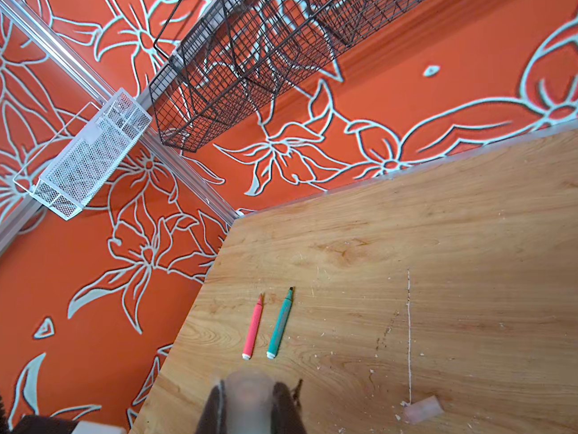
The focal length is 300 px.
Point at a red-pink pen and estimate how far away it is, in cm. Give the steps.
Location: (258, 310)
Edges: (245, 359), (261, 293)
Span in pixels = sqrt((261 - 245)^2 + (359 - 293)^2) = 68 px
Real span ≈ 12.1 cm
Distance = focal length * real span / span in pixels = 300 * 12.1 / 68 = 53.4 cm
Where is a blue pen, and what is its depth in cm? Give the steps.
Location: (287, 300)
Edges: (270, 358), (291, 287)
Span in pixels = sqrt((291 - 270)^2 + (358 - 287)^2) = 74 px
Real span ≈ 12.2 cm
Distance = focal length * real span / span in pixels = 300 * 12.2 / 74 = 49.5 cm
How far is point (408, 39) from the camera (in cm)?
41.8
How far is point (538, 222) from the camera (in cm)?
34.5
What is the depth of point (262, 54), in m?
0.515
